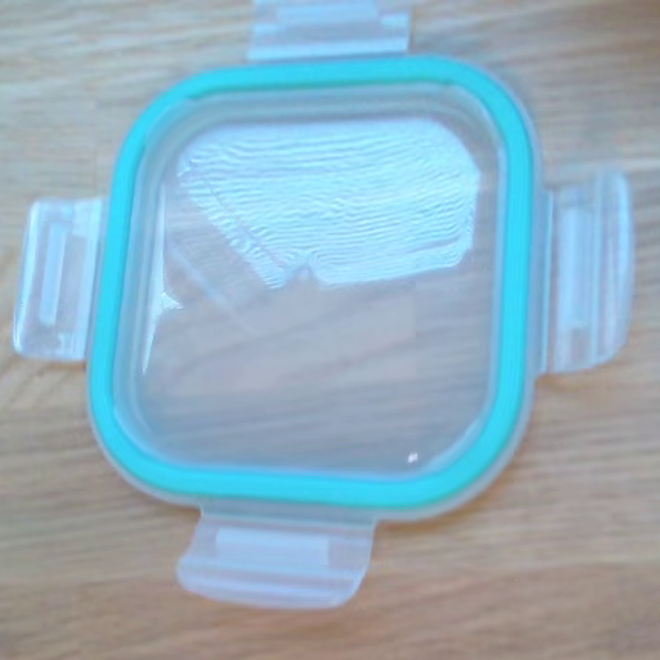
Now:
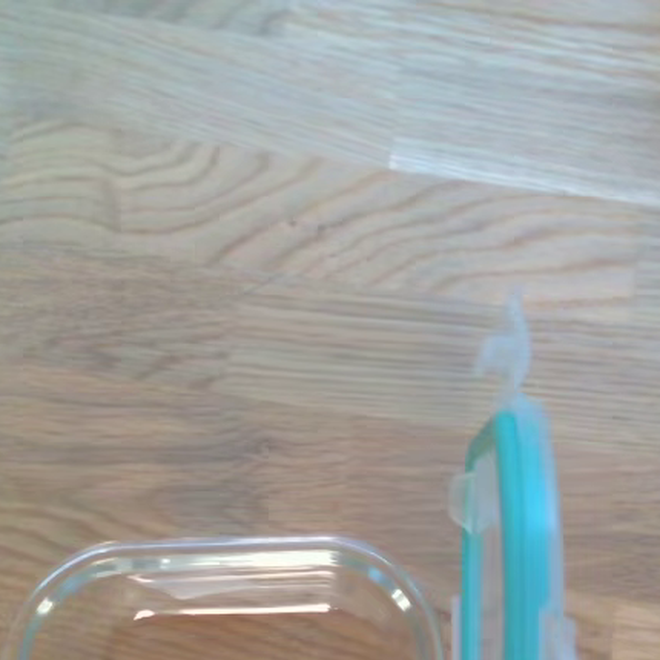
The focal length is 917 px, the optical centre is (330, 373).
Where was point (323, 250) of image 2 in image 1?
[29, 369]
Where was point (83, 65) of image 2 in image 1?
out of view
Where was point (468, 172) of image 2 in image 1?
[192, 217]
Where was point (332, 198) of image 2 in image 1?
[33, 297]
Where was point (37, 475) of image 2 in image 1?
out of view
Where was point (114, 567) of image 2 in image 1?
out of view
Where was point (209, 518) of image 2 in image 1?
out of view
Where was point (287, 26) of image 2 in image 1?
out of view
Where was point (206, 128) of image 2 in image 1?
out of view
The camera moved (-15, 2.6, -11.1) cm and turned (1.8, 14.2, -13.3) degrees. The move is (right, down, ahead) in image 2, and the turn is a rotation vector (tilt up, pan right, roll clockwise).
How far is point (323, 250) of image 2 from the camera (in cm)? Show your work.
Match in image 1: (29, 369)
Lens distortion: small
With the camera's turn undone = (29, 369) rotated by (-1.8, -14.2, 13.3) degrees = (-242, 293)
Disparity in x = -242 - 323 = -565 px
Pixels from centre = -242 - 330 = -572 px
Depth = (focal length × move right - pixels from centre × move ahead) / disparity = (917 × (-15) - (-572) × (-11.1)) / (-565) = (-13755 - 6349.2) / (-565) = -20104.2 / (-565) = 35.6 cm
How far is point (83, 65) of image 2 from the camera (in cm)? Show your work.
Match in image 1: out of view, so can't triangulate
Estimated depth ≈ 37.7 cm
